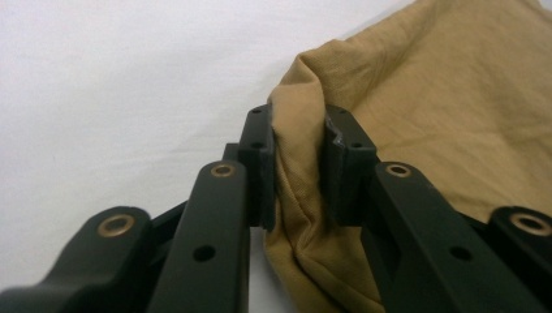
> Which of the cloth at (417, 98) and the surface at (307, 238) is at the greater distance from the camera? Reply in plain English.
The cloth at (417, 98).
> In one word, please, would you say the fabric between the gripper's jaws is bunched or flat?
Bunched
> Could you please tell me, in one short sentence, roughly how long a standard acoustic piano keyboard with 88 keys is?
A standard 88-key piano keyboard is roughly 1.2 metres long.
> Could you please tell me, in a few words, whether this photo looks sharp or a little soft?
A little soft and grainy.
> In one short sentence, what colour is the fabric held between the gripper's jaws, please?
The fabric is tan brown.
